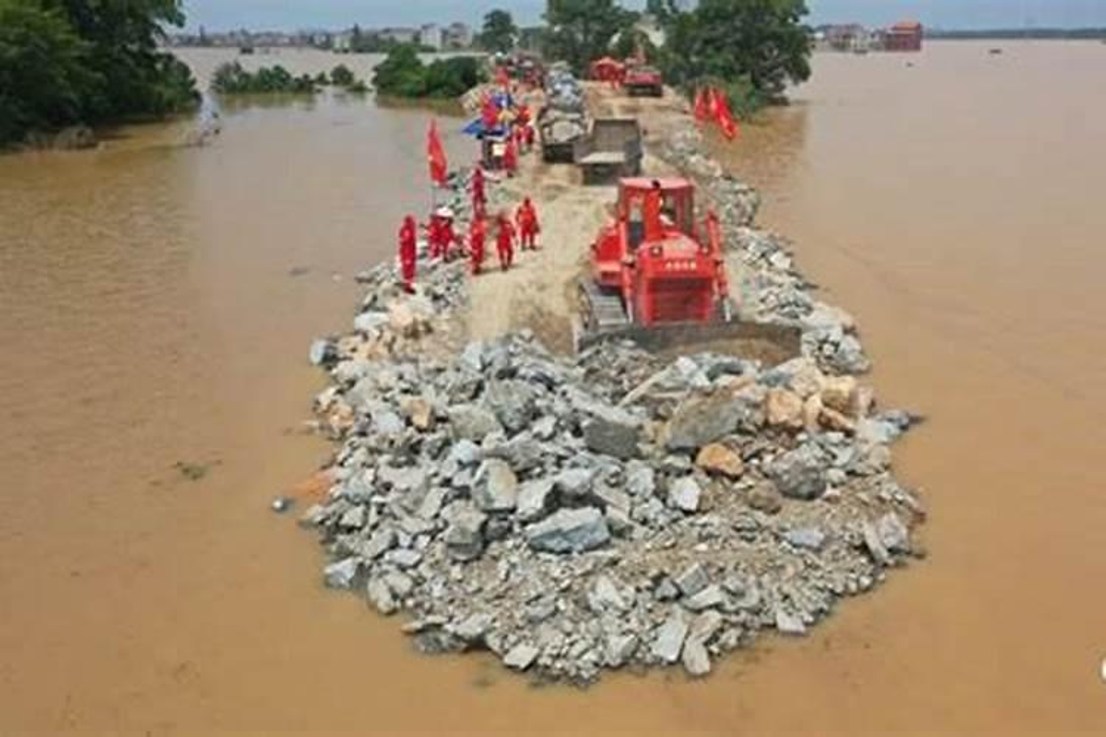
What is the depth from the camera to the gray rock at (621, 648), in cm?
888.3
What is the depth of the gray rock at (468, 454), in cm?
1087.5
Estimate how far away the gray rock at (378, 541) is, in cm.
1032.8
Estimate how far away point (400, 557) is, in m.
10.05
